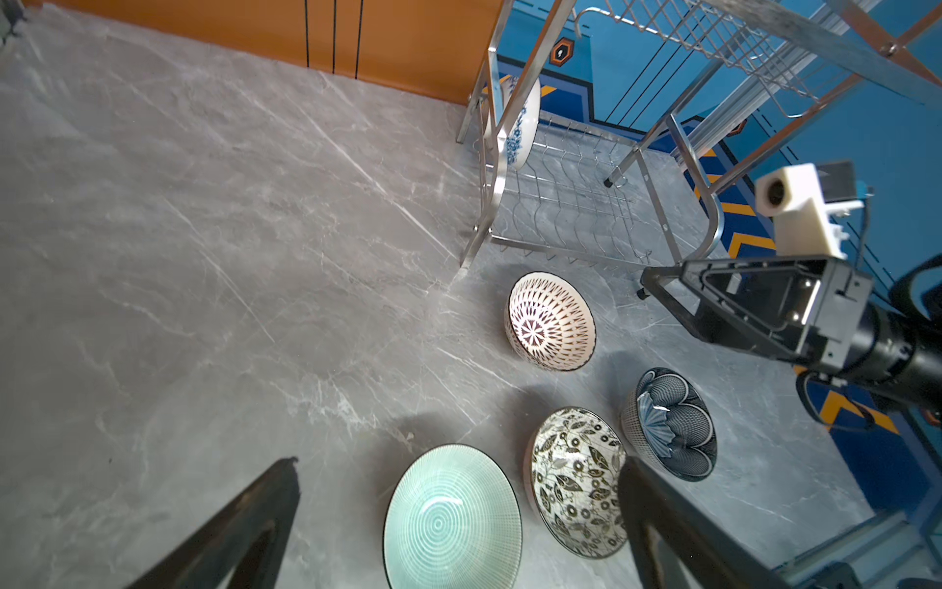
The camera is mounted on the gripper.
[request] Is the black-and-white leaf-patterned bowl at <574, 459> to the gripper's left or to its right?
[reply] right
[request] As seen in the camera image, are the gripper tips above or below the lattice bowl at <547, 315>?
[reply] below
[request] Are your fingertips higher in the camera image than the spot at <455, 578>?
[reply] yes
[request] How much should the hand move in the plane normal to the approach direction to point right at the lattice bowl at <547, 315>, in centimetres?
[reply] right 11.1 cm / down 12.9 cm
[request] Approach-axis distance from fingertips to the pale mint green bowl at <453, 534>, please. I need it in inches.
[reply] 4.2 in
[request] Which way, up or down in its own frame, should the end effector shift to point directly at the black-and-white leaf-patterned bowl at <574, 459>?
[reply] down
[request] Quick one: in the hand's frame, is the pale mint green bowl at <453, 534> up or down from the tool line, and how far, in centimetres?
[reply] down 22.6 cm
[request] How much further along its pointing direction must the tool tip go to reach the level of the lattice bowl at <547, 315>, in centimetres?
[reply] 29.8 cm
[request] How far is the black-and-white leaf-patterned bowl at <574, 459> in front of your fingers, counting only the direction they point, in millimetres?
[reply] 177 mm
